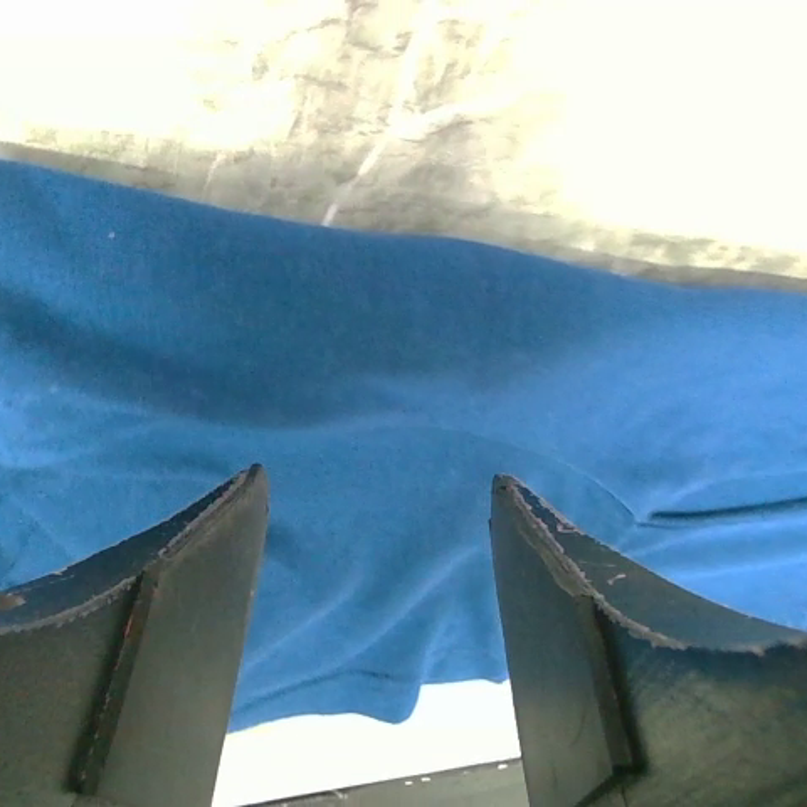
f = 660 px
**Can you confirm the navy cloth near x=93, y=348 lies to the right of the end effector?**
No.

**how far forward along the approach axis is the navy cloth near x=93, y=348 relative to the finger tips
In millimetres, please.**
15

